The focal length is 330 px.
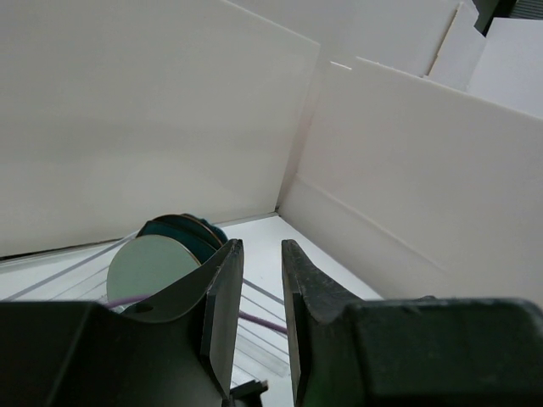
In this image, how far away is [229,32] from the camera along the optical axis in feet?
2.38

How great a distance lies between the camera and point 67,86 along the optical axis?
560 millimetres

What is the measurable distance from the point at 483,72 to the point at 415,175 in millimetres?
1377

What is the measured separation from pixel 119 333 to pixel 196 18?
745 millimetres

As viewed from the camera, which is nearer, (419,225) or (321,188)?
(419,225)

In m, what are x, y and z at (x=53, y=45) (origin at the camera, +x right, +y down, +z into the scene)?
(-0.349, -0.258, 0.520)

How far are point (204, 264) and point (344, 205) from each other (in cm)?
96.1

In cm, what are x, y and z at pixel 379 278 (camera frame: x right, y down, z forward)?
(31.0, 20.6, 96.9)

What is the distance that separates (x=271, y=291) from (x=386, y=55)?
3.155 feet

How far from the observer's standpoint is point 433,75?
4.973ft

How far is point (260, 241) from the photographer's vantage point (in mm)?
964

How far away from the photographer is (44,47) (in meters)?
0.51

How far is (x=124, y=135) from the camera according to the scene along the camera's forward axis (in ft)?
2.21

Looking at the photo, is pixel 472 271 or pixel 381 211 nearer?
pixel 472 271

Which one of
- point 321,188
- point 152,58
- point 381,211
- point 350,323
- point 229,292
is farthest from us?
point 321,188

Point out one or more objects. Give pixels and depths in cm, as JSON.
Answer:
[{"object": "teal plates", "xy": [182, 227], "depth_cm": 54.1}, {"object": "green plate", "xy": [153, 265], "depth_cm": 52.9}]

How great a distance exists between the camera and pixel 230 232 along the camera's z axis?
0.96 meters

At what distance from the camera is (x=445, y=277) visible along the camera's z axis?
84.6 cm
